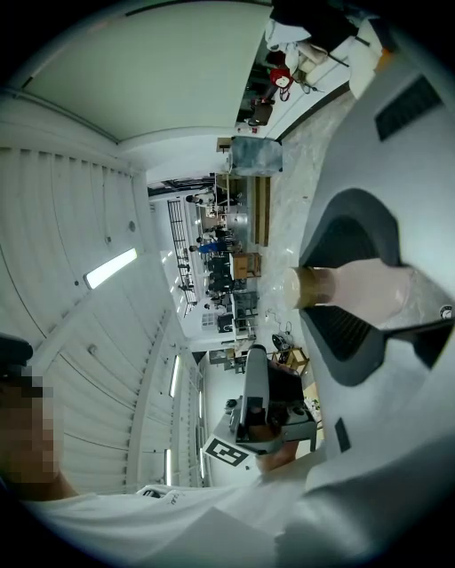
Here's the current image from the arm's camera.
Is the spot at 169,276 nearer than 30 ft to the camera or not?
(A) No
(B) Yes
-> (B)
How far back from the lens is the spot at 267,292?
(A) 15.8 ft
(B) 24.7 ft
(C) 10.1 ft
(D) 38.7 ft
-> (C)
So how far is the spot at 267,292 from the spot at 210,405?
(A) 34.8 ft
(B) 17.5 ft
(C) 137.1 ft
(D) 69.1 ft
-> (B)
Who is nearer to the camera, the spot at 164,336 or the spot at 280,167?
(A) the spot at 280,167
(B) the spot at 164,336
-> (A)
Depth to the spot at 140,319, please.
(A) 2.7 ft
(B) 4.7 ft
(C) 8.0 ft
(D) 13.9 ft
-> (C)
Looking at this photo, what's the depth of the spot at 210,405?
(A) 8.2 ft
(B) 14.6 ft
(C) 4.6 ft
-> (B)
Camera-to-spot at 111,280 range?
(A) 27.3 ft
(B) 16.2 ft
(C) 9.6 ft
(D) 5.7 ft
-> (D)
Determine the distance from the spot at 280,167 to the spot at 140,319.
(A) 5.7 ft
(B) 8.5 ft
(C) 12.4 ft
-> (C)
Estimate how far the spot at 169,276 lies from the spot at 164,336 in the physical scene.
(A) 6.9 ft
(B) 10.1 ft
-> (B)
